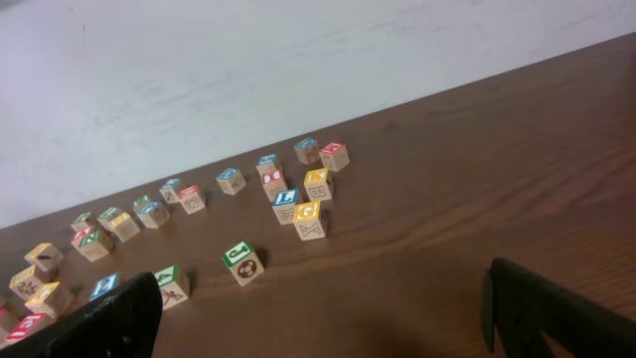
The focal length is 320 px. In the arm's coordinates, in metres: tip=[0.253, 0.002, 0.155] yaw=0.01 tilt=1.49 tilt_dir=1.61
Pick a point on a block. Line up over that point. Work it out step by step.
Block: pixel (241, 260)
Where the gripper would land: below the image
Gap right in the image ≈ -0.119 m
Gap up in the image ≈ 0.177 m
Image right, in the arm's axes = (cos(yaw), sin(yaw)) = (cos(0.01), sin(0.01)) = (1.000, 0.010)
Image up, in the arm's axes = (-sin(yaw), cos(yaw)) = (-0.010, 1.000)
Move = gap right * image right + gap up * image up = -0.119 * (1.000, 0.010) + 0.177 * (-0.010, 1.000) = (-0.121, 0.176) m
New position = tip + move = (0.253, 0.002) + (-0.121, 0.176) = (0.132, 0.178) m
Distance to move = sqrt((-0.121)^2 + 0.176^2) = 0.214 m
Already lined up (within 0.02 m)? 0.214 >= 0.02, so no
